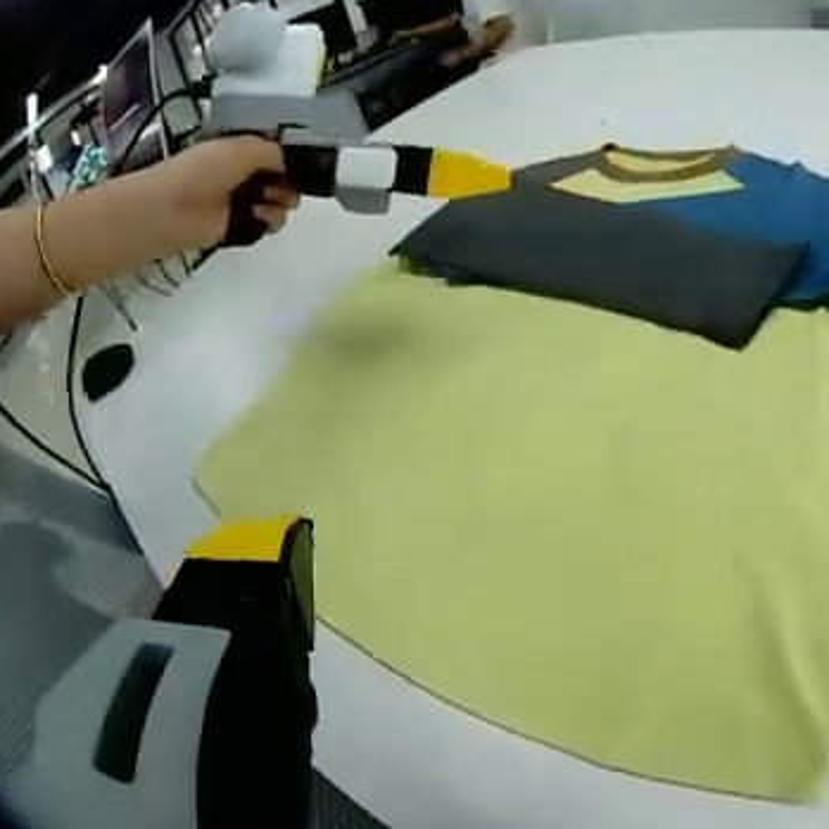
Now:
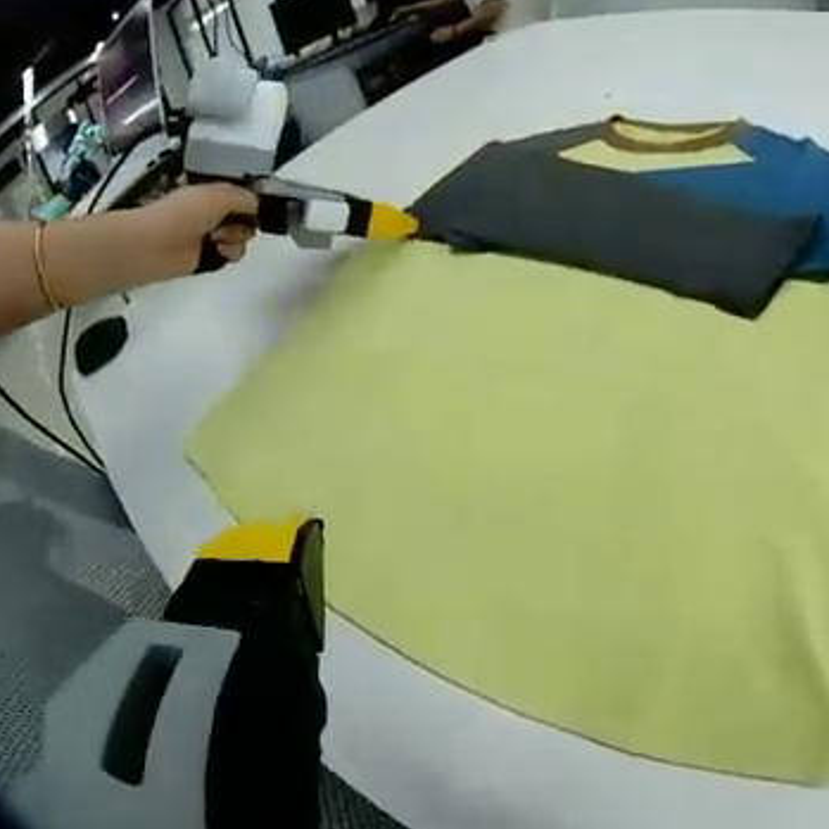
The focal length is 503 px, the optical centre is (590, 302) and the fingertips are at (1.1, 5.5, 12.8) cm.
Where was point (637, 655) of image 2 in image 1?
[621, 675]
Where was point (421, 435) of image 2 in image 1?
[420, 463]
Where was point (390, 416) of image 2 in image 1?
[391, 444]
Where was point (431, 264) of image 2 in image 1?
[428, 298]
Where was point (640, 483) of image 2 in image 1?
[627, 510]
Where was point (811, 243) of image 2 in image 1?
[798, 271]
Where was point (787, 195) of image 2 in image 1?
[775, 223]
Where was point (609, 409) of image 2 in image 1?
[598, 439]
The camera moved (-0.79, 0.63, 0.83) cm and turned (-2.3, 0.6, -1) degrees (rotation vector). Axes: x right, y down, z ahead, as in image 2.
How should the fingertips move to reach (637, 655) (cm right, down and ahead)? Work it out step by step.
In image 1: (621, 675)
Lens distortion: too large to triangulate
Depth ≈ 13.6 cm
Right of the camera ≈ 1.6 cm
Down from the camera ≈ 11.7 cm
Offset = (right, down, depth) - fingertips = (1.6, 11.7, 13.6) - (1.1, 5.5, 12.8) = (0.5, 6.2, 0.8) cm
Is that point where the fingertips would close? no
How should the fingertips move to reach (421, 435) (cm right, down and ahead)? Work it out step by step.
In image 1: (420, 463)
Lens distortion: too large to triangulate
Depth ≈ 22.4 cm
Right of the camera ≈ -8.0 cm
Down from the camera ≈ 6.4 cm
Offset = (right, down, depth) - fingertips = (-8.0, 6.4, 22.4) - (1.1, 5.5, 12.8) = (-9.1, 0.9, 9.6) cm
Is that point where the fingertips would close? no
